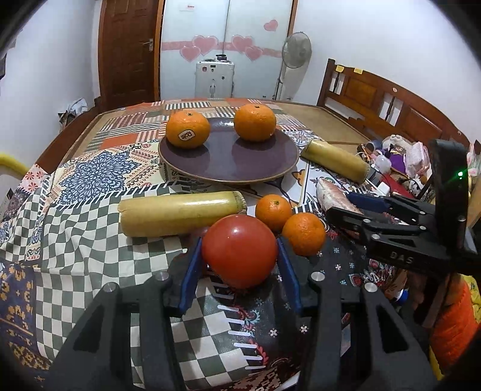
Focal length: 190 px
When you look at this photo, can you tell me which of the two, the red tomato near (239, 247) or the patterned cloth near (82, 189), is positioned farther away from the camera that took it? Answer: patterned cloth
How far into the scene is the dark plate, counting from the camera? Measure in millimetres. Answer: 242
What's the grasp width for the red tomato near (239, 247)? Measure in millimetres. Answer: 46
